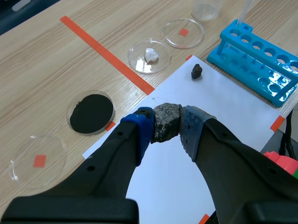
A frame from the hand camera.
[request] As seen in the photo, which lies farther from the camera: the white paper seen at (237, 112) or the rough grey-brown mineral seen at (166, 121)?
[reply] The white paper
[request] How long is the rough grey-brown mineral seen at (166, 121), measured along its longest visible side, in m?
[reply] Roughly 0.030 meters
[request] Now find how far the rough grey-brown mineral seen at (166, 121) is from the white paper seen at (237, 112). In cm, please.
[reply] Roughly 23.7 centimeters
